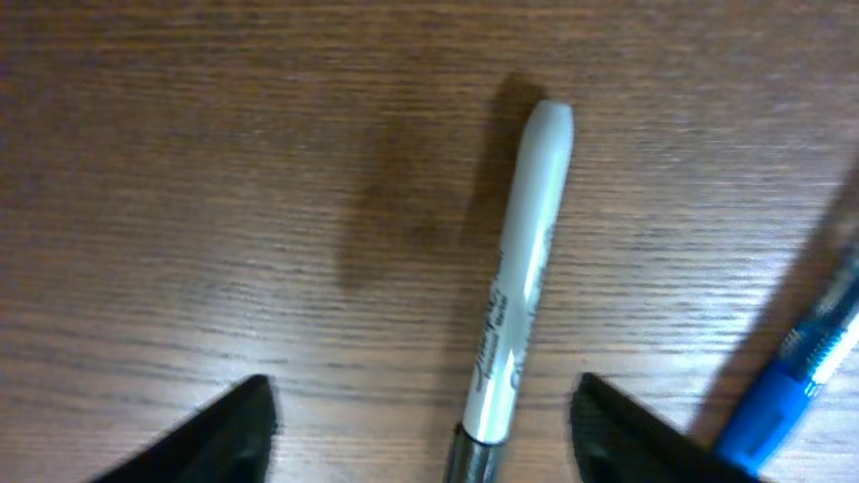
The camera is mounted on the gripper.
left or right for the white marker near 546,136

right

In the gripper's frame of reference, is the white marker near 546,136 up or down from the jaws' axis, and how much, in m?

up: 0.052 metres

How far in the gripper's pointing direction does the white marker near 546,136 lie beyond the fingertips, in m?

0.020 metres

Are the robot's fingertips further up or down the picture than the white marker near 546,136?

down

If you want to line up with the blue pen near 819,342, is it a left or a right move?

right

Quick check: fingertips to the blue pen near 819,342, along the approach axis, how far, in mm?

15 millimetres

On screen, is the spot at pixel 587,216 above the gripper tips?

yes

